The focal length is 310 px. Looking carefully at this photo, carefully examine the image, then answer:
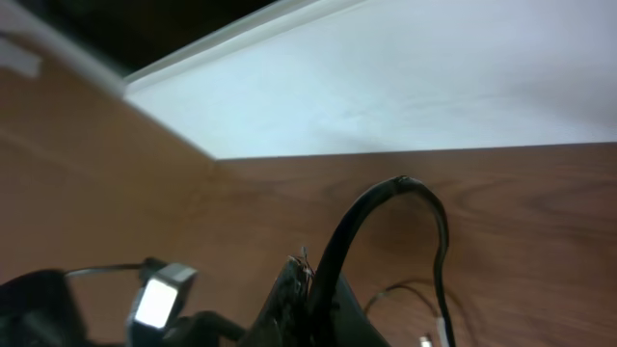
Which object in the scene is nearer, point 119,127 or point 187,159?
point 119,127

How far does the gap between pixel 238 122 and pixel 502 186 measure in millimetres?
595

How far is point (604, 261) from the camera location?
40.7 cm

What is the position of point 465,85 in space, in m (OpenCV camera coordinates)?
(0.234, -0.127, 0.456)

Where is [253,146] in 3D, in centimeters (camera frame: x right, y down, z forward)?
(-15.1, -7.4, 90.2)

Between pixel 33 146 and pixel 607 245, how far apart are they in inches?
43.80

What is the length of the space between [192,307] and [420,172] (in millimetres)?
666

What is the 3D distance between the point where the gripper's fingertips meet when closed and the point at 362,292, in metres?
0.525

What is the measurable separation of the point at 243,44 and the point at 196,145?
597 mm

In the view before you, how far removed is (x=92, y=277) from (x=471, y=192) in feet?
3.092

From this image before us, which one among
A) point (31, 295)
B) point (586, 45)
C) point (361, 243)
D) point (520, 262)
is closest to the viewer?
point (31, 295)

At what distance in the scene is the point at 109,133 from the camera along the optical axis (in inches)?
33.90

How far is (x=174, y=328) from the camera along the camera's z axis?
11.20 inches

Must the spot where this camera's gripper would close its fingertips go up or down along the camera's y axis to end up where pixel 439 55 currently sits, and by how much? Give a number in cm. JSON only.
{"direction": "up", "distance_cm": 19.3}

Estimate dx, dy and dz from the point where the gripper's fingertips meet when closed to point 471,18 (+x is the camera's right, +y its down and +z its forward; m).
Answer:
(0.194, -0.213, 0.267)

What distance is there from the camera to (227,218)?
915 mm

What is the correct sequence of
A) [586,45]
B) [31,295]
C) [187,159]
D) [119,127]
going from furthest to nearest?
[187,159] → [119,127] → [586,45] → [31,295]

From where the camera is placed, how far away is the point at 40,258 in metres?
0.747

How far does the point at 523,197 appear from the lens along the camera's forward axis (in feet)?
1.631

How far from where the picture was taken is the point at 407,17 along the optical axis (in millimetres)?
387

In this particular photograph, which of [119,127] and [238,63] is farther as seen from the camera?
[119,127]

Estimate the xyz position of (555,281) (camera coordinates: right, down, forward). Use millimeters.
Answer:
(344, 151, 425)

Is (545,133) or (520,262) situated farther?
(545,133)

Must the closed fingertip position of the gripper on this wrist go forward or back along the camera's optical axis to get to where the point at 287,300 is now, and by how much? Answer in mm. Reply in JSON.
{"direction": "back", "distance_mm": 28}

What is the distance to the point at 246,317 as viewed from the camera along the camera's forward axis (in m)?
0.702

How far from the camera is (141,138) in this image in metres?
0.925

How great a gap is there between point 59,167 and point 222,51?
0.547m
